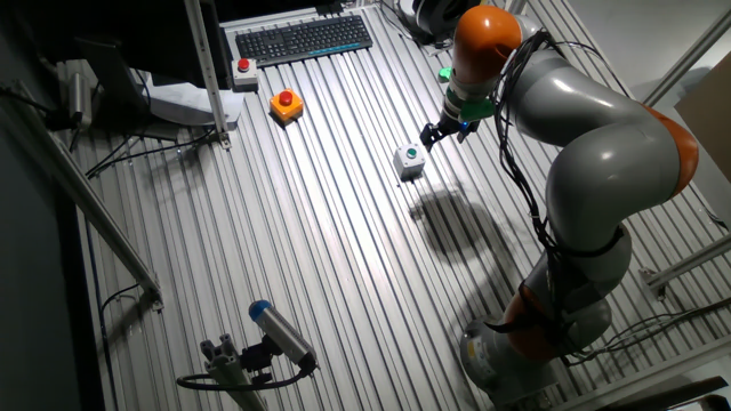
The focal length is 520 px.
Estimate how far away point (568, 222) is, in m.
0.752
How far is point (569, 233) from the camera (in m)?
0.774
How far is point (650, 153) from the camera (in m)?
0.698
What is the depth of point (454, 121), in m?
1.194
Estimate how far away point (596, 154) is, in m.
0.703
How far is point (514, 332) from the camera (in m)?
0.959
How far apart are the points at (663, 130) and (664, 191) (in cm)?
8.4
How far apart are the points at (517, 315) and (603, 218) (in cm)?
29.7
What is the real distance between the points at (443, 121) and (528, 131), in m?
0.369
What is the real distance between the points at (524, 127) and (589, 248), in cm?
22.5
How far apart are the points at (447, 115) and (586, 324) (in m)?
0.537
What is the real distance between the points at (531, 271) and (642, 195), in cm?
28.7
